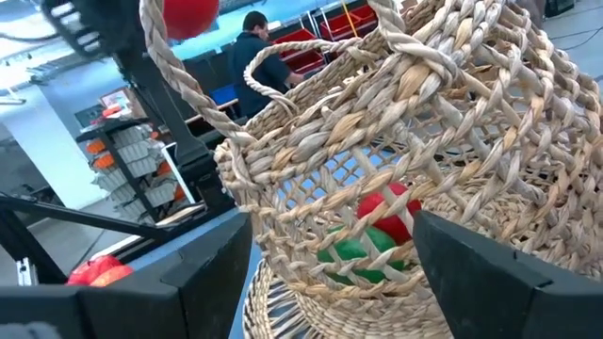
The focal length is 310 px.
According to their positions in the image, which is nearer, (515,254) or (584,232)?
(515,254)

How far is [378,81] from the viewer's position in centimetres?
14.9

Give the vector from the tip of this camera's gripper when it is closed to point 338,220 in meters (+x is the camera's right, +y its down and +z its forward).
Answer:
(0.009, 0.009, 0.058)

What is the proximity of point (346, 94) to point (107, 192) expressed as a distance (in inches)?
104.44

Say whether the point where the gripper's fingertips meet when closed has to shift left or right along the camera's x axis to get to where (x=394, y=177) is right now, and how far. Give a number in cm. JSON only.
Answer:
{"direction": "right", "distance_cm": 3.4}

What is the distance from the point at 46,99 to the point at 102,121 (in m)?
2.851

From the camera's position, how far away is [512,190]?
0.155 meters

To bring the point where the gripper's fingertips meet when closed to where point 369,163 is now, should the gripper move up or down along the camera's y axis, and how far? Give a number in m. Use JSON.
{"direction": "up", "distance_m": 0.022}

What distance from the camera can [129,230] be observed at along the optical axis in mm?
626

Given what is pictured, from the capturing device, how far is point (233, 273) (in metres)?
0.085

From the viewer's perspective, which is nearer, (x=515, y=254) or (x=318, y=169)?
(x=515, y=254)

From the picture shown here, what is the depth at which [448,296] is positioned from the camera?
84 mm

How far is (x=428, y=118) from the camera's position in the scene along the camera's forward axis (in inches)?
5.74

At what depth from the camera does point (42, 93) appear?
4.099 meters

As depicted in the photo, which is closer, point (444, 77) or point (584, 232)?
point (444, 77)

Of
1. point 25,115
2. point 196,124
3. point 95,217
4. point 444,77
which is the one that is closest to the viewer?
point 444,77

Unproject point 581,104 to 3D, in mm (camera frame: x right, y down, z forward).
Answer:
(147, -35, 160)

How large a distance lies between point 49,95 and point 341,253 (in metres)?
5.357

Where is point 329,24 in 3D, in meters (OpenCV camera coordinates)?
(0.351, -1.974, 4.098)

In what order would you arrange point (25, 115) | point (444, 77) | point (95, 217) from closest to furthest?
point (444, 77)
point (95, 217)
point (25, 115)

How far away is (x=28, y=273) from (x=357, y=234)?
676 mm

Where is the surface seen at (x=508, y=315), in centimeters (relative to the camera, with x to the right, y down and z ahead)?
(4.3, 3.0, 6.3)

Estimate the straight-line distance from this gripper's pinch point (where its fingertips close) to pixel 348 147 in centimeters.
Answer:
5.4

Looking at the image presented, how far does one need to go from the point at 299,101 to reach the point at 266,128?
0.201ft

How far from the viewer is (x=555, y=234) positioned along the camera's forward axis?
0.158 meters

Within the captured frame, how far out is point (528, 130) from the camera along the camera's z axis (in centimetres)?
14.4

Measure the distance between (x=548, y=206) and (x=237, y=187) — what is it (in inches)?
7.00
